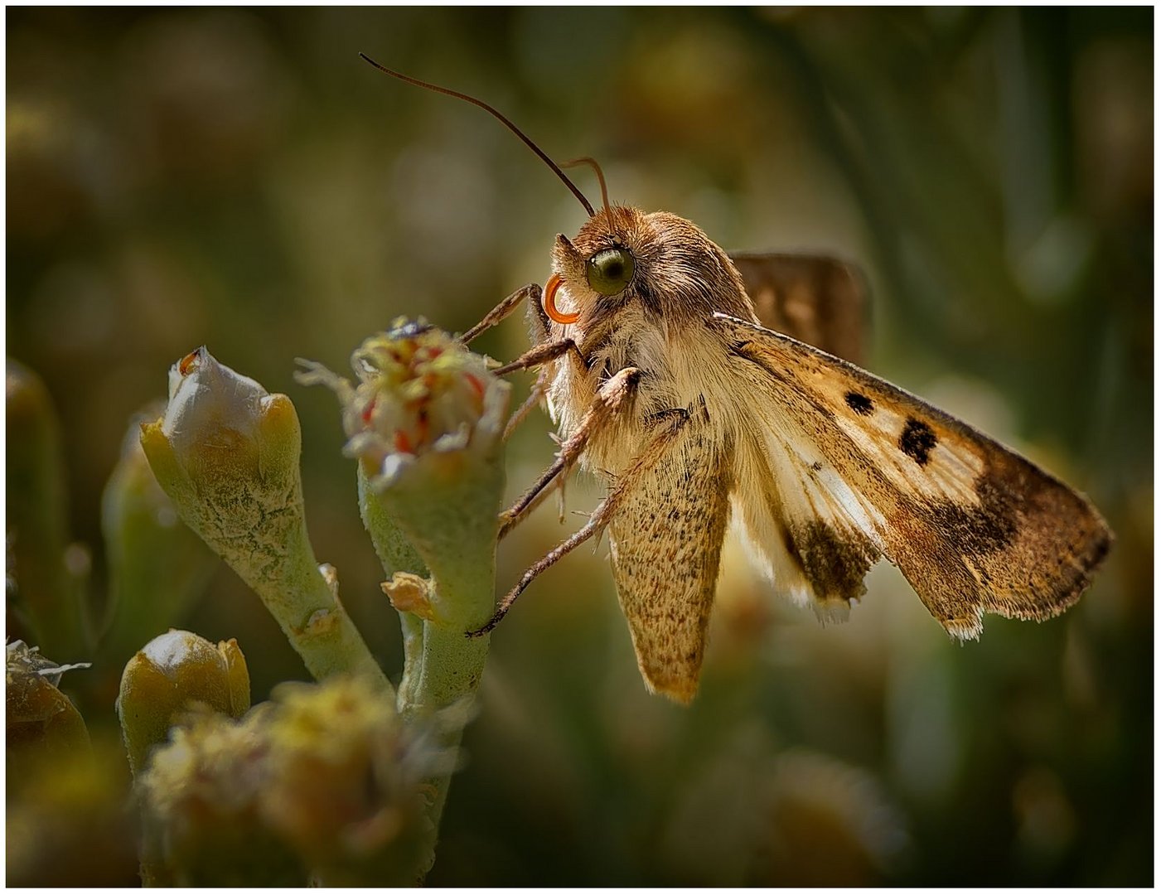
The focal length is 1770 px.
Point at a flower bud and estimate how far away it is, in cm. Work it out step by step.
Position in the image: (251, 501)
Opposite edges: (179, 362), (385, 687)
Apparent size = sqrt((385 - 179)^2 + (687 - 362)^2) = 385 px
True size: about 1.1 cm
Depth = focal length * true size / apparent size = 1770 * 1.1 / 385 = 5.1 cm
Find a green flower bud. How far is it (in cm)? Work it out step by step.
Position in the image: (428, 509)
Opposite edges: (414, 323), (428, 866)
Apparent size = sqrt((428 - 414)^2 + (866 - 323)^2) = 543 px
True size: about 1.5 cm
Depth = focal length * true size / apparent size = 1770 * 1.5 / 543 = 4.9 cm
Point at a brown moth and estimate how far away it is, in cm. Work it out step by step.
Position in the image: (767, 446)
Opposite edges: (373, 63), (1064, 608)
Apparent size = sqrt((1064 - 373)^2 + (608 - 63)^2) = 880 px
True size: about 3.0 cm
Depth = focal length * true size / apparent size = 1770 * 3.0 / 880 = 6.0 cm
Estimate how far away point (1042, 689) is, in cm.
6.7
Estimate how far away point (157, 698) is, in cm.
5.0
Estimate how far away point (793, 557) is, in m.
0.06
